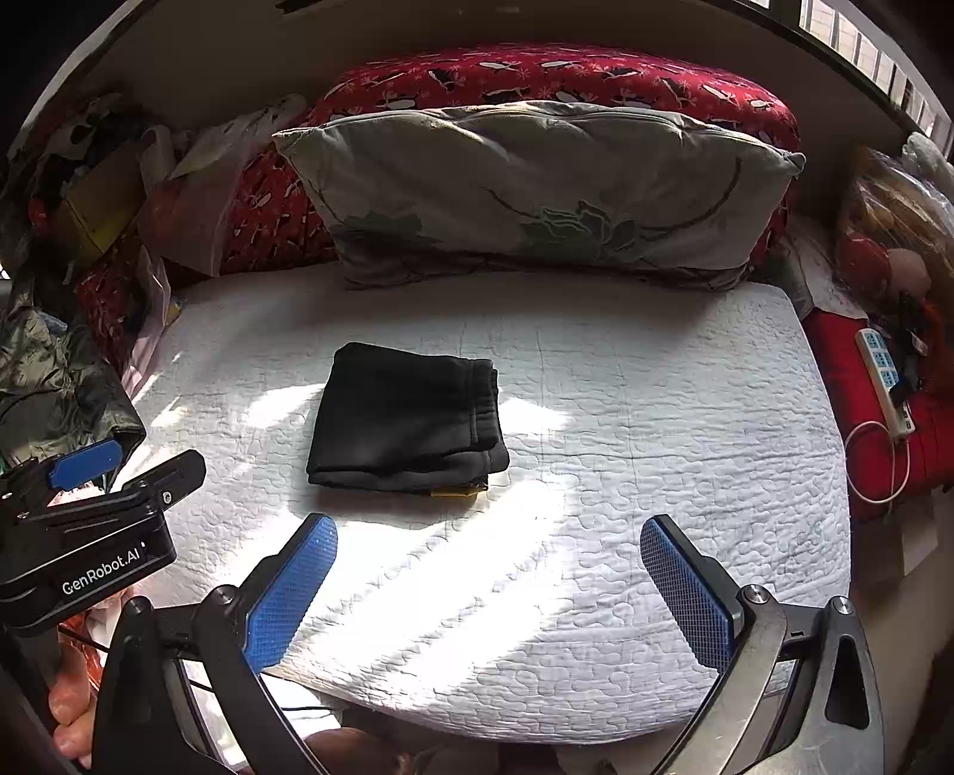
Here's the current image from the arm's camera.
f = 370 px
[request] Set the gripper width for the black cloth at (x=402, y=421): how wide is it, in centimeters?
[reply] 13.0 cm.
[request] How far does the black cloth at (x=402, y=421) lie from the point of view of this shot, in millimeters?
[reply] 321 mm.
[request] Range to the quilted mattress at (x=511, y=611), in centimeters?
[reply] 30.8 cm.
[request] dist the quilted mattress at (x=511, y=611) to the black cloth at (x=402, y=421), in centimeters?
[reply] 20.6 cm.
